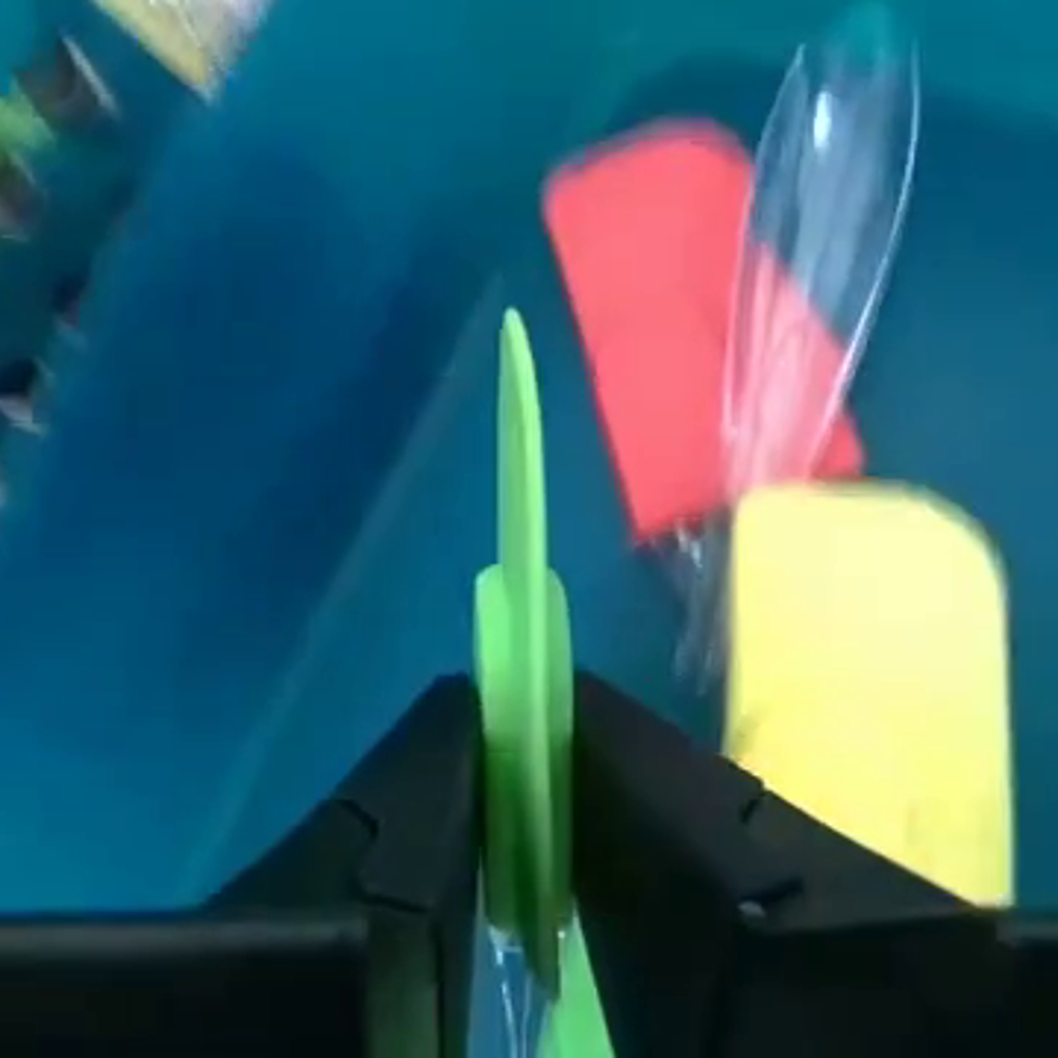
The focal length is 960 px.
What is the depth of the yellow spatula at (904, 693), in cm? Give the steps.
Actual size ≈ 3.1 cm
Opposite edges: (730, 693), (1006, 693)
Apparent size = 1006 - 730 = 276 px
Distance from the camera = focal length * actual size / apparent size = 960 * 3.1 / 276 = 10.8 cm
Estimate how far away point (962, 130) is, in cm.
13.5
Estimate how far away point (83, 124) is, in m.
0.110
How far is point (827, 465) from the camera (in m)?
0.125
